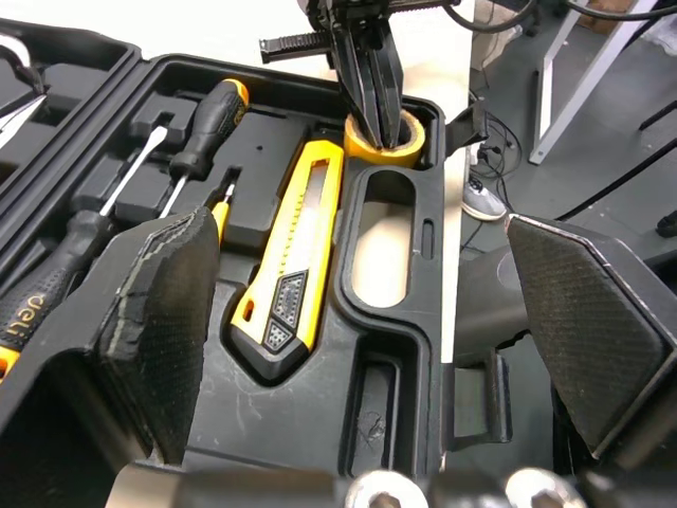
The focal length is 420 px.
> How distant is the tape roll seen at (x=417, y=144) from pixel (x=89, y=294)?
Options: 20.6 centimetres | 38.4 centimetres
20.6 centimetres
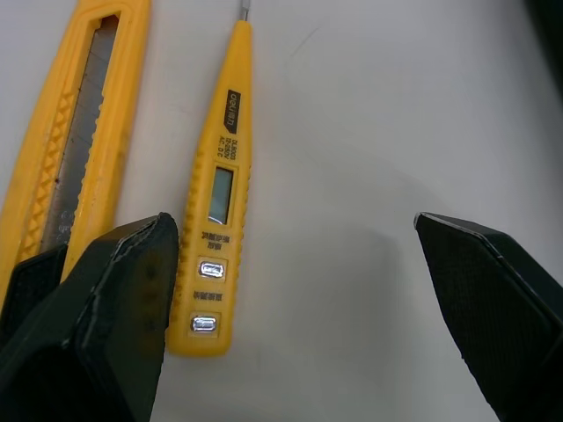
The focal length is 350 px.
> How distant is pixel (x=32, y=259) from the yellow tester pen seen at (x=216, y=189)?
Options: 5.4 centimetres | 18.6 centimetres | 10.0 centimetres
5.4 centimetres
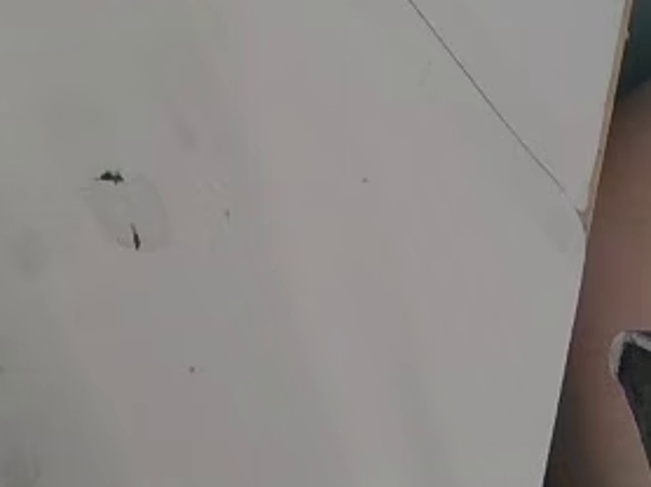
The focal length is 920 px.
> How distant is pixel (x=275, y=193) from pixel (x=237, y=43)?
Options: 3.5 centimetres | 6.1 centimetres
3.5 centimetres
